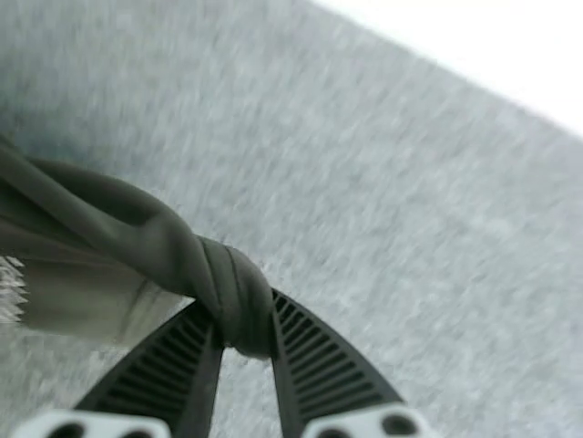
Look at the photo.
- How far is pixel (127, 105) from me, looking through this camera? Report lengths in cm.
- 32.0 cm
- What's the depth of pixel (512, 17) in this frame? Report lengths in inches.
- 15.4 in
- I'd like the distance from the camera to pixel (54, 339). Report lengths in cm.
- 26.0 cm
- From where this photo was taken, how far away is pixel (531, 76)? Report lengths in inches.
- 16.4 in
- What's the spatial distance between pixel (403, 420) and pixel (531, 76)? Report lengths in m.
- 0.446 m
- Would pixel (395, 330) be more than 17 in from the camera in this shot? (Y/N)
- N
